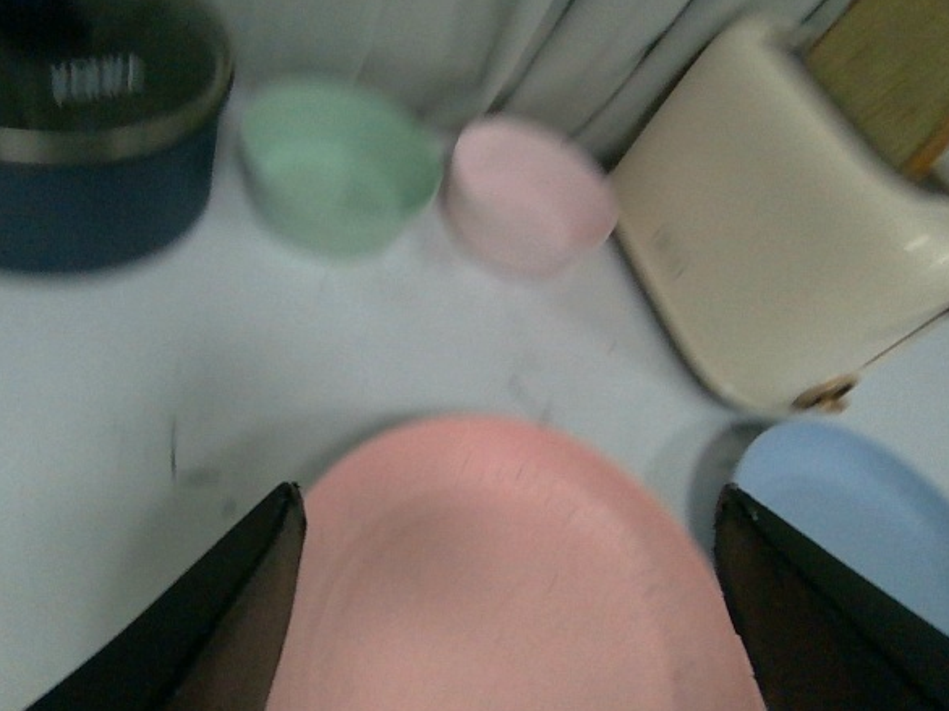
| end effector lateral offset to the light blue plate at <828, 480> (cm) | right 25.2 |
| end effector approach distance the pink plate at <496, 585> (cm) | 12.5 |
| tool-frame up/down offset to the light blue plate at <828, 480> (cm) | down 21.7 |
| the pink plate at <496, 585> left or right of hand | right |
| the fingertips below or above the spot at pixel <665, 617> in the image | above |
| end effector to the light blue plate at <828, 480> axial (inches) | 9.8 |
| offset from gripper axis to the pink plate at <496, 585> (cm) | right 1.8 and down 17.0 |
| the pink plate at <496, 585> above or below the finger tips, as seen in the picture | below |
